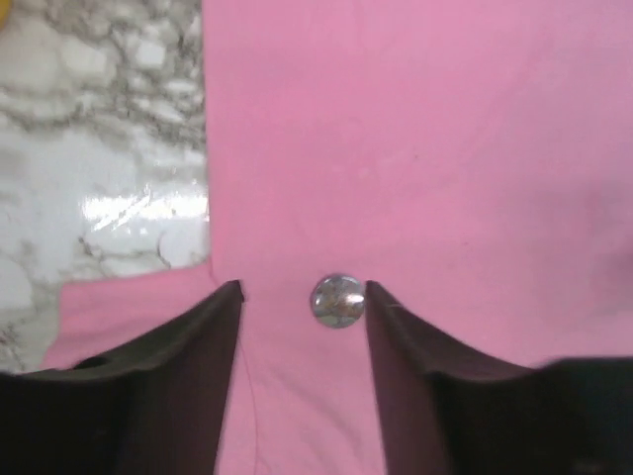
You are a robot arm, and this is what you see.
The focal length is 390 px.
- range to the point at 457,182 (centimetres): 34.1
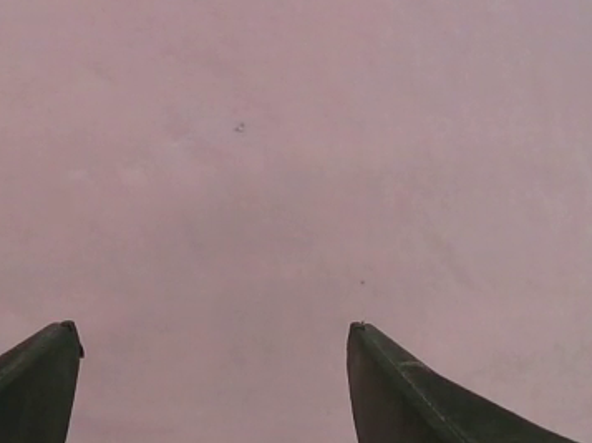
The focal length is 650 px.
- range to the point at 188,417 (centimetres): 27.5
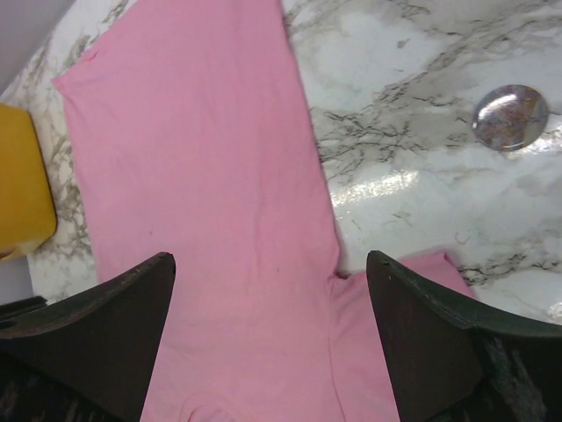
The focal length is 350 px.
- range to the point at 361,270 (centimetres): 31.2
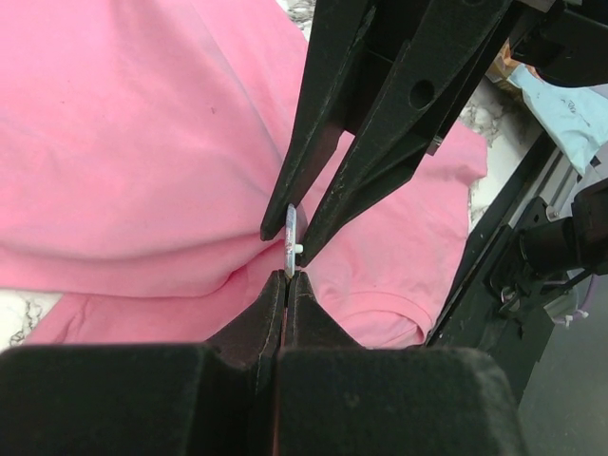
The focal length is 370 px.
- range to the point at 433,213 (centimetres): 42.5
